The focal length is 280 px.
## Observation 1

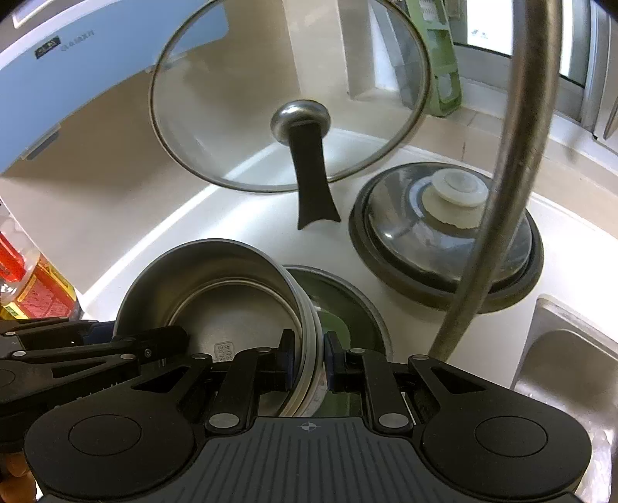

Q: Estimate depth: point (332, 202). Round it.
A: 36 centimetres
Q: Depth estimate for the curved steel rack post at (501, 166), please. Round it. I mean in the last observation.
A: 8 centimetres
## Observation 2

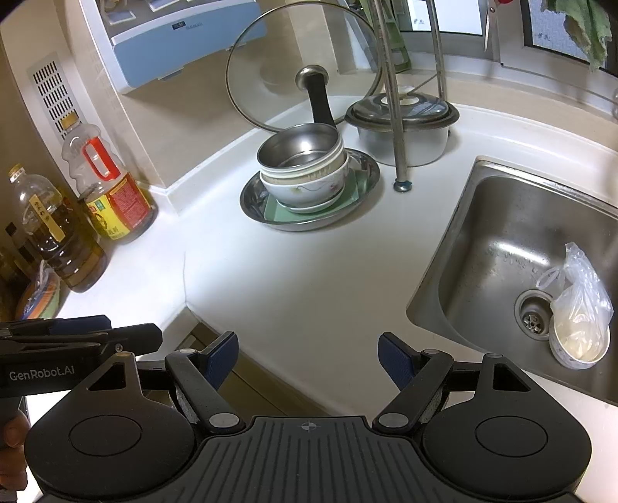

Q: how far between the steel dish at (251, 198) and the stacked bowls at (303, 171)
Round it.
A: 14 centimetres
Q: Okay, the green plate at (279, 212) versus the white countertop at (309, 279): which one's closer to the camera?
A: the white countertop
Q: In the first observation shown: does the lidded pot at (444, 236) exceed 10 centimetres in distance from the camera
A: yes
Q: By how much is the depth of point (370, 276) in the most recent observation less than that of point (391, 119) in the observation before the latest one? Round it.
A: 7 centimetres
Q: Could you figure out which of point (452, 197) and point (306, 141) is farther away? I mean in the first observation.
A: point (306, 141)
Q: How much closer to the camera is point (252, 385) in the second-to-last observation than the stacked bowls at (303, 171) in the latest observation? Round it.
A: 26 centimetres
